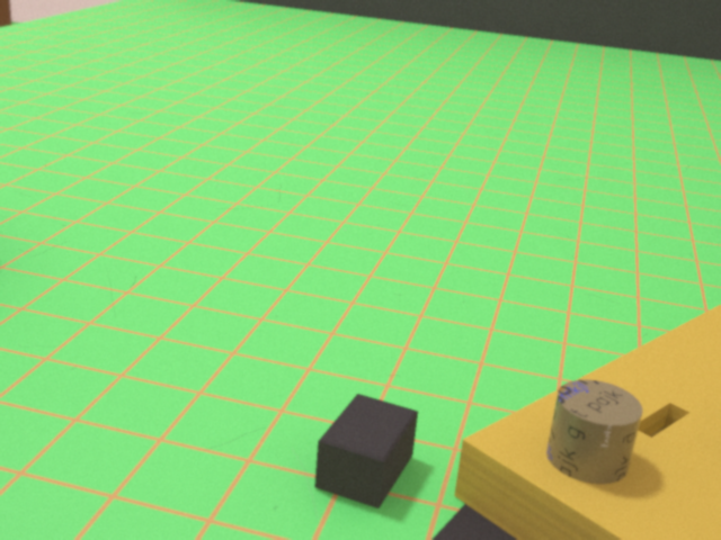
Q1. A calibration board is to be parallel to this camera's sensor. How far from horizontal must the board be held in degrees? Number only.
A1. 66

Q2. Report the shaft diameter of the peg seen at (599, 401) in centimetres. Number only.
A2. 2

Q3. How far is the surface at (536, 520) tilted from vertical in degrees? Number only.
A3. 0

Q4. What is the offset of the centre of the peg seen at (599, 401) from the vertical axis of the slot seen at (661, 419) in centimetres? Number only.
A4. 3

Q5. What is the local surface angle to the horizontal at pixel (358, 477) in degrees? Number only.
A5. 90

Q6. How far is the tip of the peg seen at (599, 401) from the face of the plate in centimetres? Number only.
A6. 2

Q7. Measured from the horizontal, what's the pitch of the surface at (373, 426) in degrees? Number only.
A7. 0

